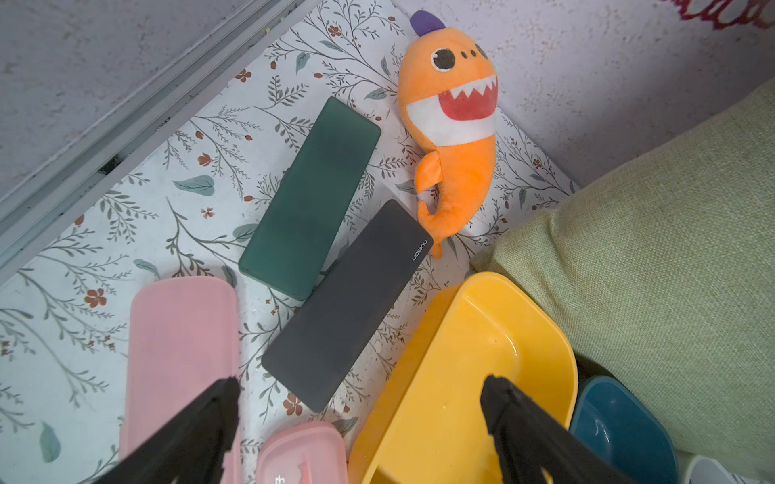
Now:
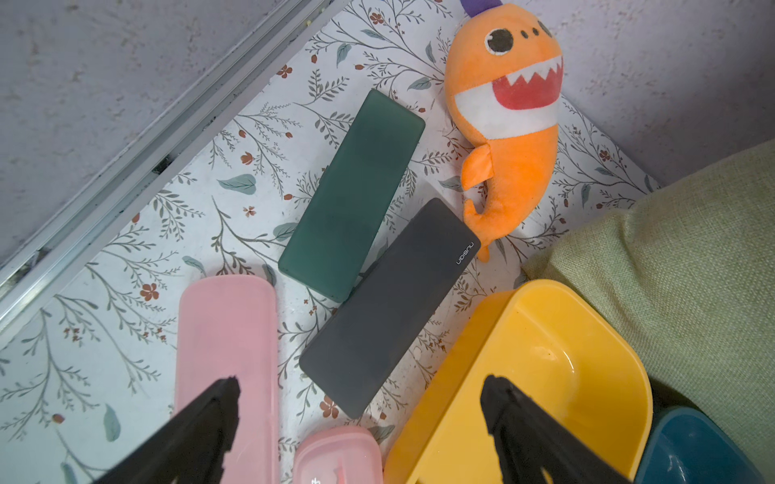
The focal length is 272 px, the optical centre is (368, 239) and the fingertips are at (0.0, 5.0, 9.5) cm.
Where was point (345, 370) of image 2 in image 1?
[308, 365]
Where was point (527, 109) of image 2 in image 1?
[468, 120]
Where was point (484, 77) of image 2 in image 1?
[431, 90]
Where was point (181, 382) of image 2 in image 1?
[133, 392]
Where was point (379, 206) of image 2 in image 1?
[339, 207]
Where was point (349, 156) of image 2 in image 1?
[310, 160]
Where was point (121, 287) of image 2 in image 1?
[61, 294]
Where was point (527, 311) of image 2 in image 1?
[474, 302]
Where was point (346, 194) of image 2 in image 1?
[307, 195]
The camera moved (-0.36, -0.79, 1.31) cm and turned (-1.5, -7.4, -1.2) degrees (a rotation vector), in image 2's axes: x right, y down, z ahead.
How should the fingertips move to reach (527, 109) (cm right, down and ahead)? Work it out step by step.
In image 1: (468, 120)
Lens distortion: small, but non-square pixels can throw off triangulation
Estimated depth ≈ 23.8 cm
Right of the camera ≈ 14.0 cm
Down from the camera ≈ -10.8 cm
From the fingertips = (right, down, depth) - fingertips = (14.0, -10.8, 23.8) - (0.0, 5.0, 9.5) = (14.0, -15.8, 14.3) cm
Between the fingers? no
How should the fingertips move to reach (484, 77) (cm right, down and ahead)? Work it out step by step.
In image 1: (431, 90)
Lens distortion: small
Without the rotation = (431, 90) rotated by (1.5, 7.4, 1.2) degrees = (474, 76)
Shift in x = 474 - 484 = -10 px
Pixels from centre = 474 - 368 = 106 px
Depth = (focal length * move right - pixels from centre * move ahead) / shift = (272 * (-0.36) - 106 * 1.31) / (-10) = (-97.92 - 138.86) / (-10) = -236.78 / (-10) = 23.7 cm
Right of the camera ≈ 10.1 cm
Down from the camera ≈ -13.4 cm
From the fingertips = (right, down, depth) - fingertips = (10.1, -13.4, 23.7) - (0.0, 5.0, 9.5) = (10.1, -18.4, 14.2) cm
Between the fingers? no
